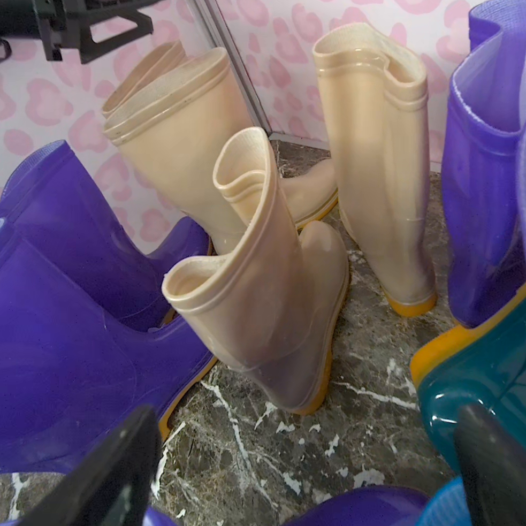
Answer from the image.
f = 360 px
fingertips to the wide-mouthed beige boot at x=169, y=127 along approach axis: 29.6cm
the wide-mouthed beige boot at x=169, y=127 offset left or right of the fingertips: left 13.6cm
TCP to the purple boot at x=52, y=203 along tool axis: 28.5cm
fingertip approach offset of the smooth beige rubber boot at x=373, y=78: 26.2cm
lateral correction for the purple boot at x=52, y=203: left 27.0cm
gripper centering move for the smooth beige rubber boot at x=373, y=78: right 5.7cm and up 5.1cm
